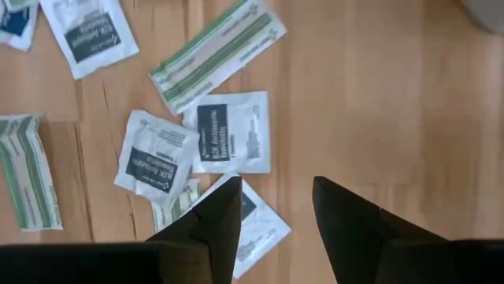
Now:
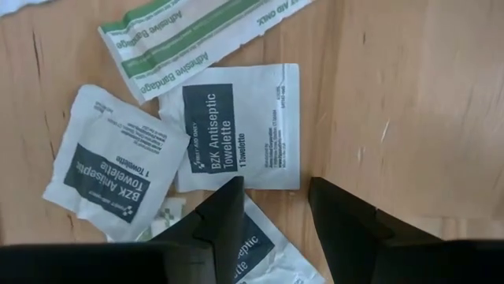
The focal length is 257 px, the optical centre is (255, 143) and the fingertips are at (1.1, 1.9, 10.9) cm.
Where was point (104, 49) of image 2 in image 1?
[151, 85]
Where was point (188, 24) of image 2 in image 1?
[199, 65]
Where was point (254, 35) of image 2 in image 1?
[238, 68]
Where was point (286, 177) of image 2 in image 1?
[262, 164]
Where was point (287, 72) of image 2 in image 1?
[260, 97]
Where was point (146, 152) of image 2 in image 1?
[174, 147]
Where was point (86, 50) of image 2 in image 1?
[137, 88]
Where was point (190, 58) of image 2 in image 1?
[201, 86]
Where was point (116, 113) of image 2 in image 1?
[153, 125]
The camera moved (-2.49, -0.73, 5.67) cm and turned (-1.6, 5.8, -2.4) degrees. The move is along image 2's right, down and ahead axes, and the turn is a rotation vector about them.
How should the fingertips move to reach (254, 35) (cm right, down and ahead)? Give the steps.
In image 1: (238, 68)
Lens distortion: small
With the camera's turn undone = (238, 68) rotated by (1.6, -5.8, 2.4) degrees = (215, 58)
Shift in x = 215 − 254 = -39 px
Pixels from centre = 215 − 255 = -40 px
Depth = (focal length × move right − pixels from centre × move ahead) / shift = (257 × (-2.49) − (-40) × 5.67) / (-39) = (-639.93 − (-226.8)) / (-39) = -413.13 / (-39) = 10.6 cm
Right of the camera = (x − centre x) × depth / focal length = (254 − 255) × 10.6 / 257 = 0.0 cm
Down from the camera = (y − centre y) × depth / focal length = (35 − 143) × 10.6 / 257 = -4.5 cm
Offset = (right, down, depth) − fingertips = (0.0, -4.5, 10.6) − (1.1, 1.9, 10.9) = (-1.1, -6.4, -0.3) cm
If I closed now, would that point be between the fingertips? no
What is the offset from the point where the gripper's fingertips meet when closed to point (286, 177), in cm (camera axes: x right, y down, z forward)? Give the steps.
In image 1: (262, 164)
Lens distortion: small
With the camera's turn undone = (262, 164) rotated by (1.6, -5.8, 2.4) degrees = (235, 157)
Shift in x = 235 − 286 = -51 px
Pixels from centre = 235 − 255 = -20 px
Depth = (focal length × move right − pixels from centre × move ahead) / shift = (257 × (-2.49) − (-20) × 5.67) / (-51) = (-639.93 − (-113.4)) / (-51) = -526.53 / (-51) = 10.3 cm
Right of the camera = (x − centre x) × depth / focal length = (286 − 255) × 10.3 / 257 = 1.2 cm
Down from the camera = (y − centre y) × depth / focal length = (177 − 143) × 10.3 / 257 = 1.4 cm
Offset = (right, down, depth) − fingertips = (1.2, 1.4, 10.3) − (1.1, 1.9, 10.9) = (0.1, -0.5, -0.6) cm
If I closed now, would that point be between the fingertips? yes
